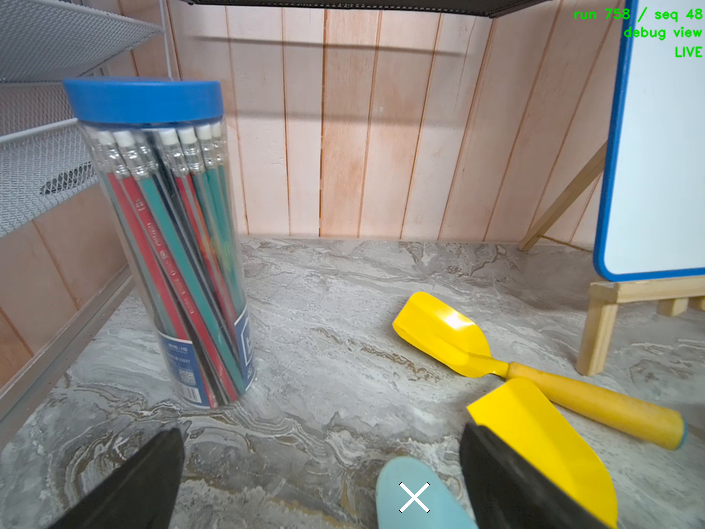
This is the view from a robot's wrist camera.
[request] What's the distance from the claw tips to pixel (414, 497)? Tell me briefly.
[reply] The separation between the fingertips and pixel (414, 497) measures 118mm.
